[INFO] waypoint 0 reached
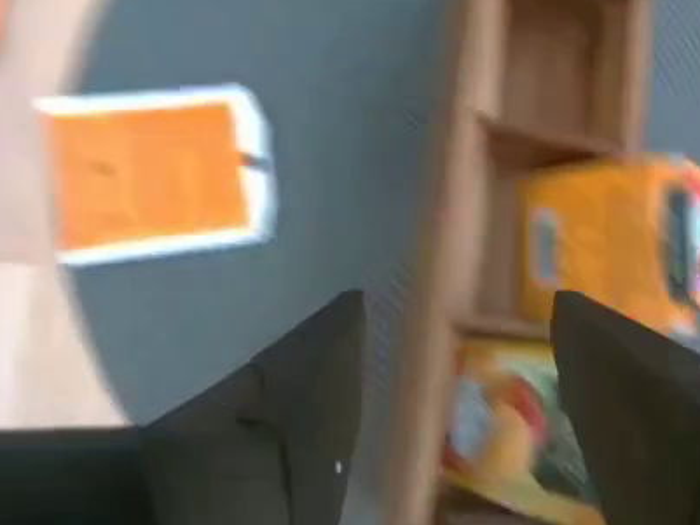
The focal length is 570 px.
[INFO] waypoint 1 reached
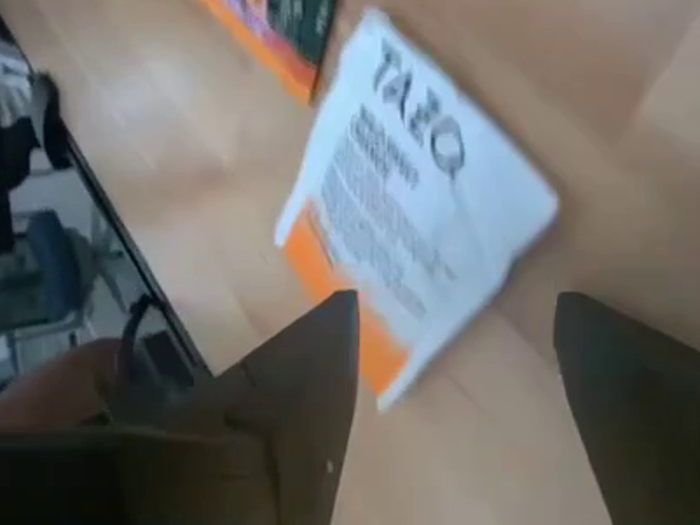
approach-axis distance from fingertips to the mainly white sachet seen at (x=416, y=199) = 25 mm
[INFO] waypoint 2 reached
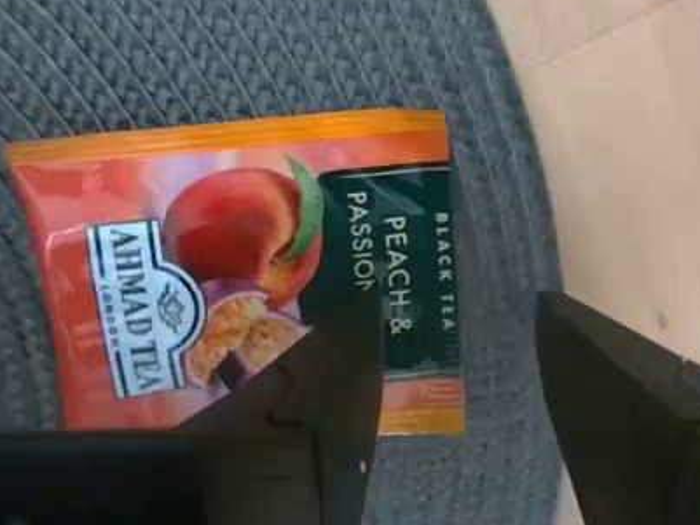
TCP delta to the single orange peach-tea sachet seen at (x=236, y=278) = left 43 mm, up 9 mm and back 3 mm
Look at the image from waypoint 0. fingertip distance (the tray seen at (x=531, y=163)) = 159 mm
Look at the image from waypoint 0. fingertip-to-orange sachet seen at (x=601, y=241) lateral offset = right 66 mm
